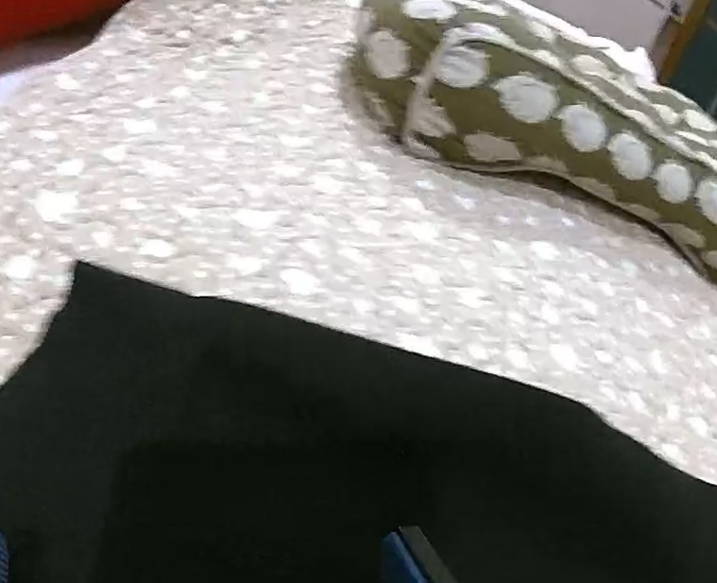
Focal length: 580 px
How far into the scene is the surface at [238, 317], counting from the camera in cm? Just the number. 18.1
Checking: how far is the surface at [321, 161] from my camera right now in cm? Just the number. 35.2
What is the direct line distance between the surface at [238, 317] and the surface at [536, 403] in cm? Just the number. 10.5
Check whether the surface at [416, 145] lies at a greater depth than the surface at [536, 403]. Yep.
How far into the scene is the surface at [74, 536], counting from the camera in cm? Just the number. 12.4
How far does the camera sit from the surface at [192, 153] in cm? Just the number. 30.7
Estimate the distance that separates the surface at [378, 454] and the surface at [416, 145]. (Unit: cm) Just the number. 28.5
How far from the surface at [321, 161] is the surface at [192, 153] in cm? Just the number. 8.2
